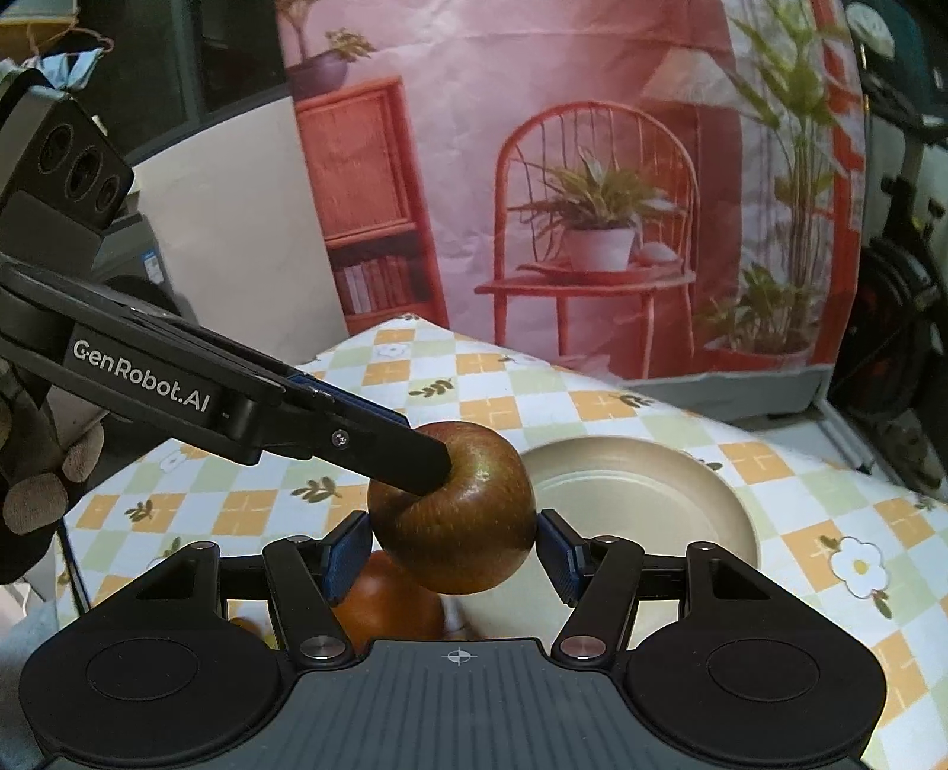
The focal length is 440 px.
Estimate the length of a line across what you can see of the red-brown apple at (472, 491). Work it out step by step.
Physical span ≈ 5.2 cm
Opposite edges: (406, 570), (512, 446)
Span in pixels = sqrt((512 - 406)^2 + (570 - 446)^2) = 163 px
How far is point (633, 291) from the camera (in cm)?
82.0
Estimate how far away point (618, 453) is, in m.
0.316
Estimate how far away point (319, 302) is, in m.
1.167
